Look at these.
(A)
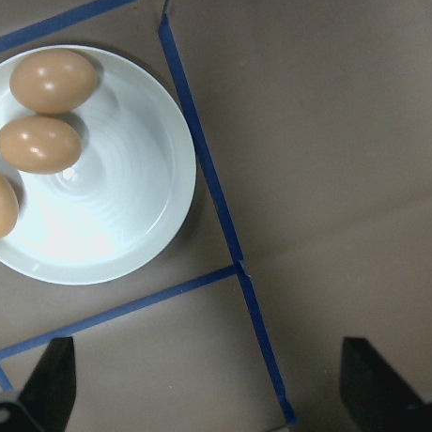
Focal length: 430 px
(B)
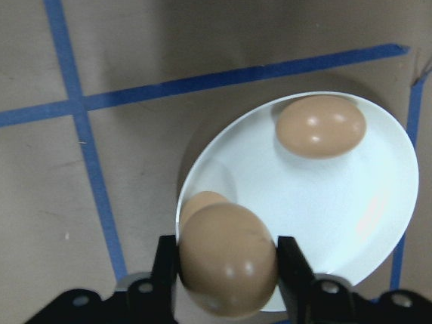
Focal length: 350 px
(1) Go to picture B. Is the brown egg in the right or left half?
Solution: right
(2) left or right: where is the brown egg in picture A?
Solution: left
